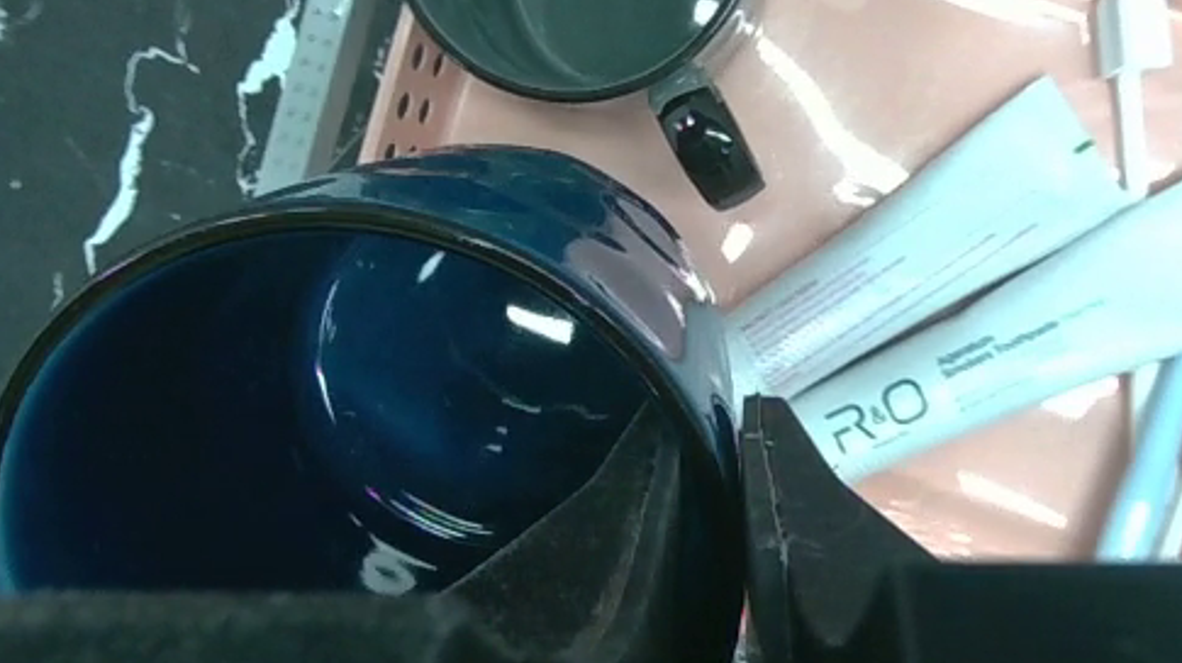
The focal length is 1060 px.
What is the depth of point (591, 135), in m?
0.336
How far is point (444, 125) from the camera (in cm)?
33.4
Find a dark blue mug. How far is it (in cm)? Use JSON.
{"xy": [327, 391], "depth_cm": 17.5}
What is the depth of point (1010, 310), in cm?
31.4
